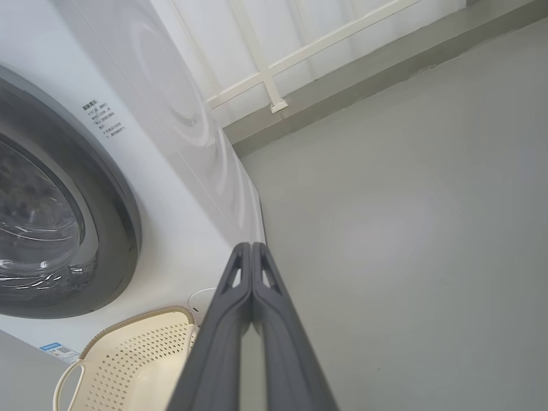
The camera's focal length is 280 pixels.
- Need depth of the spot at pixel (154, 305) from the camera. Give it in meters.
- Approximately 0.559 meters
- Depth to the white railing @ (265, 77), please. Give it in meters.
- Approximately 1.280 meters
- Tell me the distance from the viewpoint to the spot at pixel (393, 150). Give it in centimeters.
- Approximately 89.0 centimeters
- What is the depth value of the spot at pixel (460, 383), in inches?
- Approximately 15.9 inches
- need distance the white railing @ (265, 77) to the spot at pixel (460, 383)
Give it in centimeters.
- Approximately 124.1 centimeters
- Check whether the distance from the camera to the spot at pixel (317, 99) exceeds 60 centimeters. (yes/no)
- Yes
